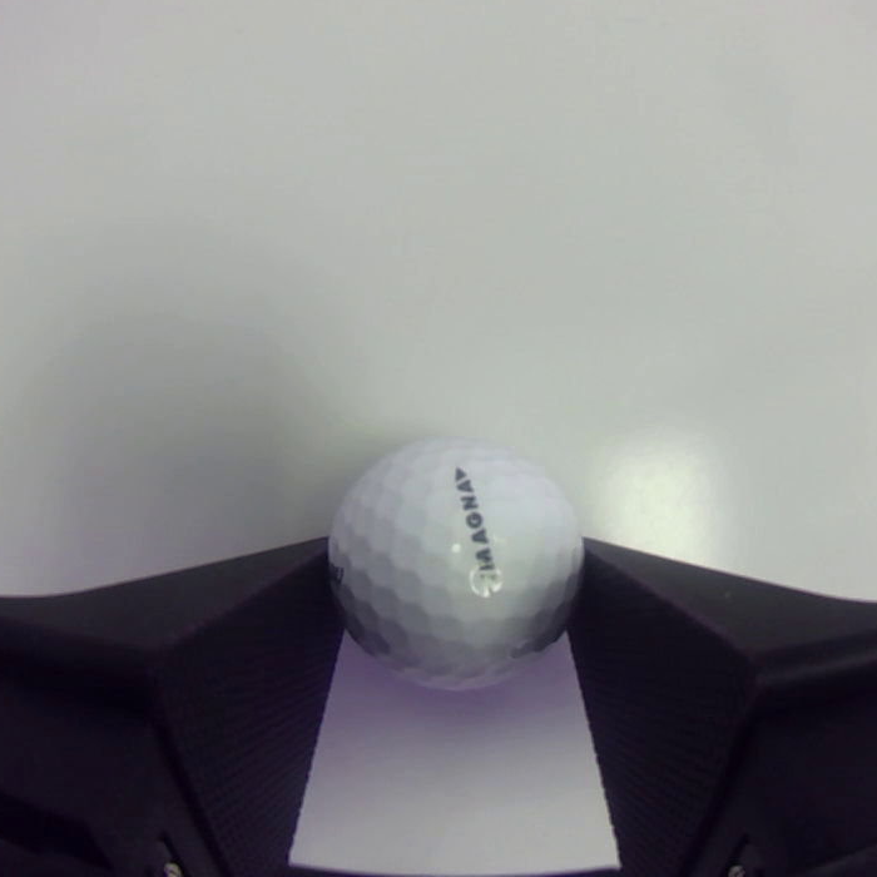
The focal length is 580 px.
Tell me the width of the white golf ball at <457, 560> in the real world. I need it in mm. 52
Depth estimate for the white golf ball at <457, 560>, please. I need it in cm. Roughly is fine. 10
